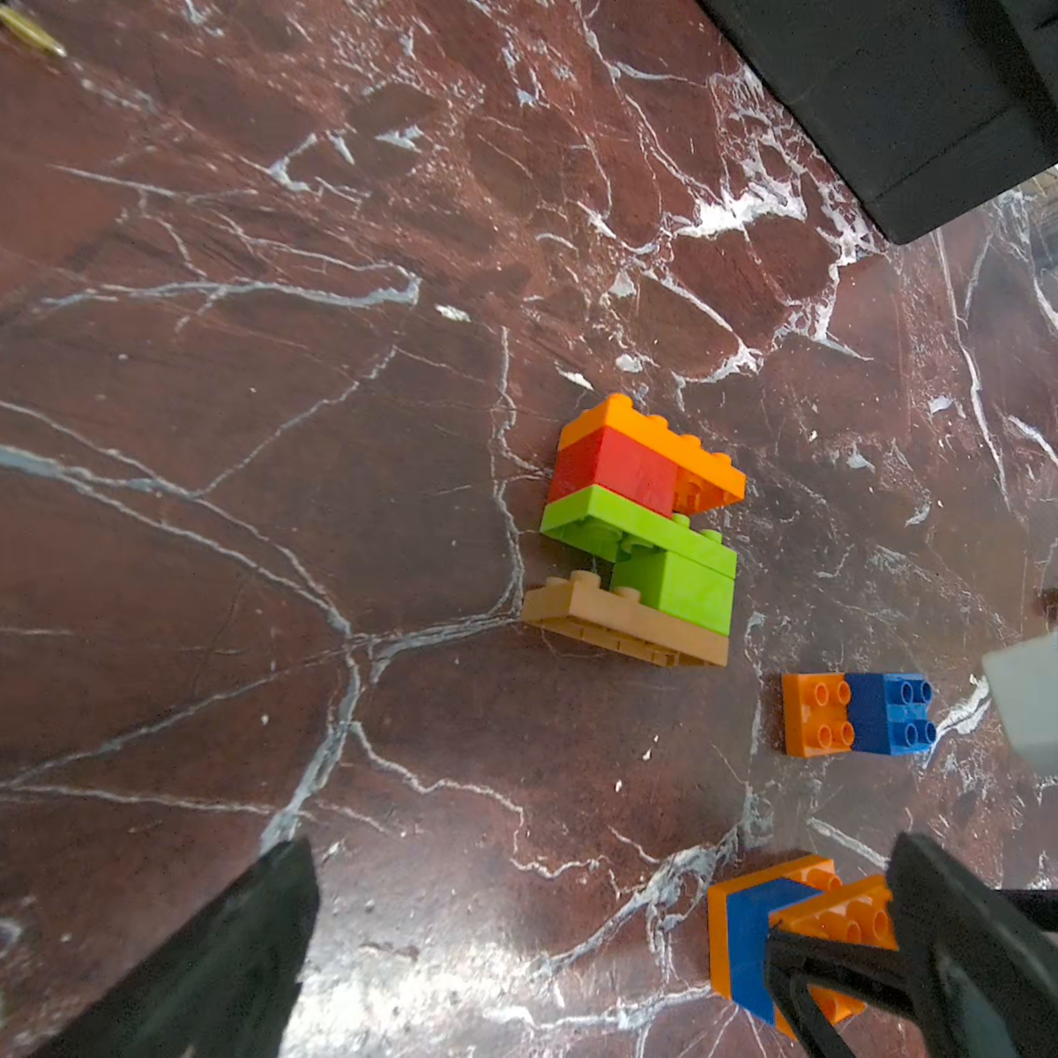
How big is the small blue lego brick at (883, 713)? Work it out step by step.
Actual size ≈ 3.5 cm
Endpoints: (850, 716), (926, 710)
Apparent size = √((926 - 850)² + (716 - 710)²) = 76 px
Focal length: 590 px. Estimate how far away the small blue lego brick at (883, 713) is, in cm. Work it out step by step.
Distance from the camera = focal length × actual size / apparent size = 590 × 3.5 / 76 = 27.2 cm
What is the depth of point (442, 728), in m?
0.174
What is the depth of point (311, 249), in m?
0.175
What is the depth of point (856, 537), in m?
0.312
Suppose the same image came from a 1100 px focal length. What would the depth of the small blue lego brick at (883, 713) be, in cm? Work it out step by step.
Distance from the camera = focal length × actual size / apparent size = 1100 × 3.5 / 76 = 50.7 cm
